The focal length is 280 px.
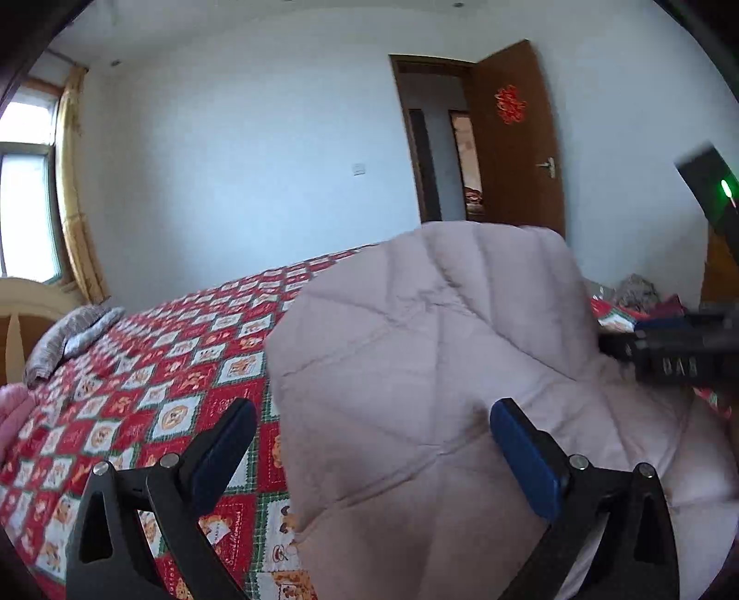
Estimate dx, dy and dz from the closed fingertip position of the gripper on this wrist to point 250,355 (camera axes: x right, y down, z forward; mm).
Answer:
(-215, 31, 338)

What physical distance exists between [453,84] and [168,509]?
5.041m

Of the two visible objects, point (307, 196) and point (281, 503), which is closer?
point (281, 503)

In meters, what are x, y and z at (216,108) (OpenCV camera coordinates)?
(-1.183, -1.601, 1.475)

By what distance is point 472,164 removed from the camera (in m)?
3.794

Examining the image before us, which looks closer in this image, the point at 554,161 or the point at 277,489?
the point at 277,489

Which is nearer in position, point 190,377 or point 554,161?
point 190,377

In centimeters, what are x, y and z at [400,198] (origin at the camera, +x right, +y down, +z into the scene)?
(22.6, -96.3, 214.4)

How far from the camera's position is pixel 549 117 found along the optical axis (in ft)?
4.406

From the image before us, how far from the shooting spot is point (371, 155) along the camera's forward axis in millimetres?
1958

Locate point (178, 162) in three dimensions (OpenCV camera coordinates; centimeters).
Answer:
(-147.7, -119.1, 154.8)

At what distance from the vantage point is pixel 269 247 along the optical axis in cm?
200.6

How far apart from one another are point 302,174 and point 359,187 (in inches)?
17.62

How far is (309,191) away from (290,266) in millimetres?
1047

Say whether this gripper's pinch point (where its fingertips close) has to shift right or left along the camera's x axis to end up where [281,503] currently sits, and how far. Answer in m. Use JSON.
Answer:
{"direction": "left", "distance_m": 0.079}

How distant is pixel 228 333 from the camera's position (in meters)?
0.598

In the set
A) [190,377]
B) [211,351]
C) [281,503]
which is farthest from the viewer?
[211,351]

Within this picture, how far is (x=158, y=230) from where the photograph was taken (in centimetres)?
168.2

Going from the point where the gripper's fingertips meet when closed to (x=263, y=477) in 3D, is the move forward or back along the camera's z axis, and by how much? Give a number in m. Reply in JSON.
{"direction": "forward", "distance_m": 0.100}

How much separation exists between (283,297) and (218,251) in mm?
1523

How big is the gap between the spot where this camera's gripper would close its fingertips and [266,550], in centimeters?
16.9

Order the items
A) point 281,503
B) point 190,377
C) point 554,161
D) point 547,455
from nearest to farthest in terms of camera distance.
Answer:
point 547,455
point 281,503
point 190,377
point 554,161

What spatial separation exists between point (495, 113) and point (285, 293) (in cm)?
238.0

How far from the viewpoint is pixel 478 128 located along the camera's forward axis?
212.3 cm

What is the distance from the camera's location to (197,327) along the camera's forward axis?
26.76 inches

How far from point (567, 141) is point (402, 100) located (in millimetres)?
1352

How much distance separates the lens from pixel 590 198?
1423 mm
